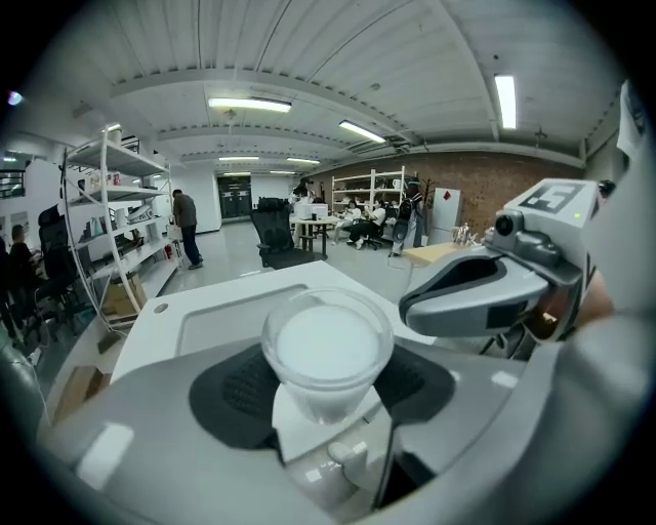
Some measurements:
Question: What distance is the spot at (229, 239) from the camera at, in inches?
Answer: Around 127.9 in

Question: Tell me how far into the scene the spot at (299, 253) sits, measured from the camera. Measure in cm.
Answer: Around 138.5 cm

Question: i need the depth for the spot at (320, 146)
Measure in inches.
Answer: Around 124.0 in

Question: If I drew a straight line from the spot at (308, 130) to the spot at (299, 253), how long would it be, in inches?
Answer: Around 102.0 in

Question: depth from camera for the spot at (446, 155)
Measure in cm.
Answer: Around 197.4 cm

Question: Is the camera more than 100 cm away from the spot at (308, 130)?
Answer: Yes

